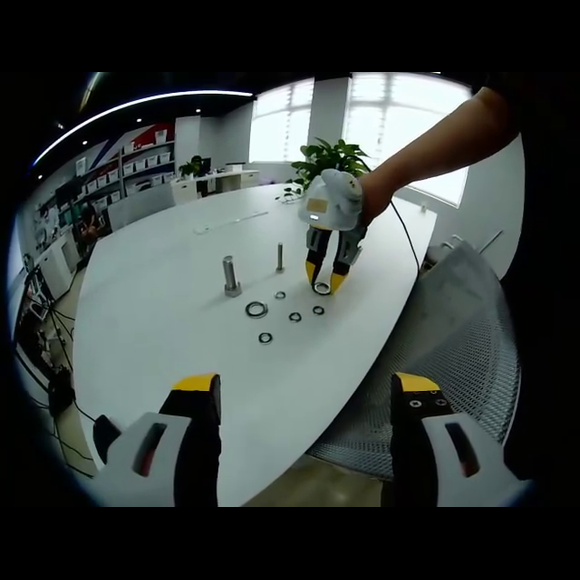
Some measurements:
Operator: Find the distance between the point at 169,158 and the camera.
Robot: 107.9 in.
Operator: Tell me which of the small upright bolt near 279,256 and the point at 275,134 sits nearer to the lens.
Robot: The small upright bolt near 279,256.
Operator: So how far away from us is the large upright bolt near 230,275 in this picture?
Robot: 11.6 in.
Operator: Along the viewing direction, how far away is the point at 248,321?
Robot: 10.9 in.
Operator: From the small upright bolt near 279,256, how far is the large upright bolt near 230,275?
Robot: 4.2 in.
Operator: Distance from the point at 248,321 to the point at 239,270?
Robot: 5.6 in.
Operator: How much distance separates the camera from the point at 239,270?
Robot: 14.8 in.
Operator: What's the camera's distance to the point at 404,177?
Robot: 8.5 in.
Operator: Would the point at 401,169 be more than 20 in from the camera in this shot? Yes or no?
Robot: No.
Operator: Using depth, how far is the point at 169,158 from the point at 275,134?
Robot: 96.8 in.
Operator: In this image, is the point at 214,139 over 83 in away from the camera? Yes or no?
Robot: Yes.
